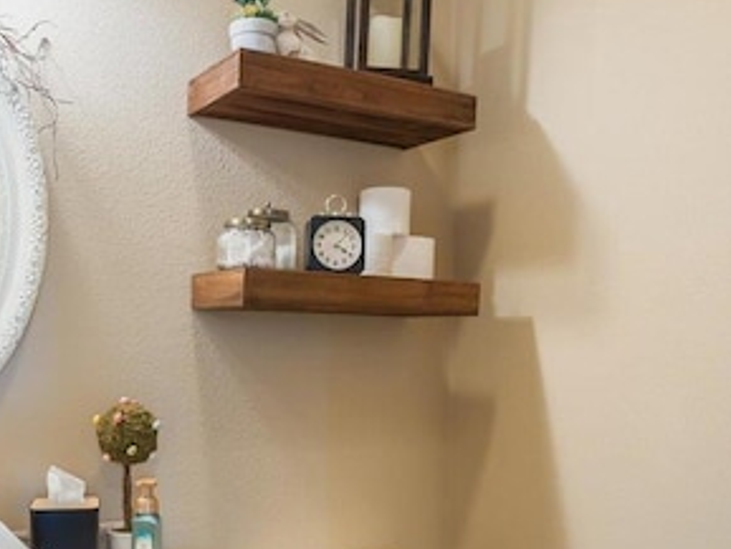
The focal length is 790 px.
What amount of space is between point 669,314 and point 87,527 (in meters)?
1.27

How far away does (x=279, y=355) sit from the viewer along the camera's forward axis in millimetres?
1972

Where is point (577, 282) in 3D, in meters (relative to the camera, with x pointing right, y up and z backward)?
(0.47, -0.03, -1.96)

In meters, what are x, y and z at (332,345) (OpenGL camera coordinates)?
(-0.09, -0.19, -2.07)

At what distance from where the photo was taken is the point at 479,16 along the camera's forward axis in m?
2.28

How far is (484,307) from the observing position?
220 cm

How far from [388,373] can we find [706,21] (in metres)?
1.03

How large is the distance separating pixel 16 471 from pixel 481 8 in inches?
65.4

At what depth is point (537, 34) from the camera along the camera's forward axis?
6.95ft

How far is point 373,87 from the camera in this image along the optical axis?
1916 millimetres

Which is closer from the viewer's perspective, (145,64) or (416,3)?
(145,64)

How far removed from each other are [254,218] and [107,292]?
1.21ft

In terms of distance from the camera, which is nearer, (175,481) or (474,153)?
(175,481)

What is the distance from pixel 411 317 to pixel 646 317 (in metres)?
0.59

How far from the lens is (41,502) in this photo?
1483 mm

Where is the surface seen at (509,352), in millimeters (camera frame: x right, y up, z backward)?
(352, -207, -2109)

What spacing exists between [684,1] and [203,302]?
1.16 m

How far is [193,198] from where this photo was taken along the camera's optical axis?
73.3 inches

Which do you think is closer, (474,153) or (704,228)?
(704,228)

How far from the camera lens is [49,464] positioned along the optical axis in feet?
5.25

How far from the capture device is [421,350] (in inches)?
87.7
